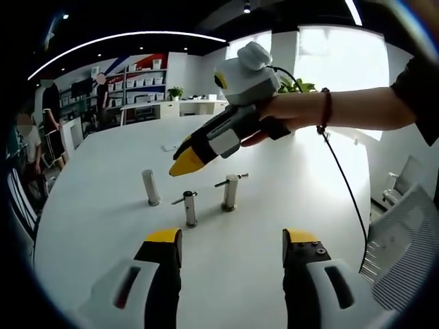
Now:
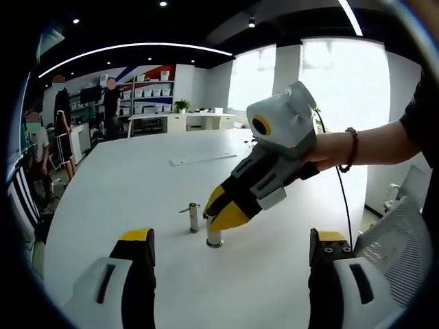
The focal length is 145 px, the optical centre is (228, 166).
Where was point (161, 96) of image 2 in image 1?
[153, 85]
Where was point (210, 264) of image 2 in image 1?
[214, 267]
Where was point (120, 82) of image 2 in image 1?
[111, 73]
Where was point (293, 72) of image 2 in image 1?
[289, 58]
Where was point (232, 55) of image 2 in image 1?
[226, 42]
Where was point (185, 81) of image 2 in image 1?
[178, 69]
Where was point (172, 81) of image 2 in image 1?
[164, 70]
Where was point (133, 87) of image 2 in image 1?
[125, 77]
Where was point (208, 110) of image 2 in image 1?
[202, 97]
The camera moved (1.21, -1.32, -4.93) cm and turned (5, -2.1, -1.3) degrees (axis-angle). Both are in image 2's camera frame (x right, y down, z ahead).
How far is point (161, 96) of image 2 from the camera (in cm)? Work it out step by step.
Match in image 1: (153, 85)
Lens distortion: too large to triangulate
Depth by eye ≈ 429.1 cm
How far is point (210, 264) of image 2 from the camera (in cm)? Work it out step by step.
Match in image 1: (214, 267)
Lens distortion: too large to triangulate
Depth by eye ≈ 19.0 cm
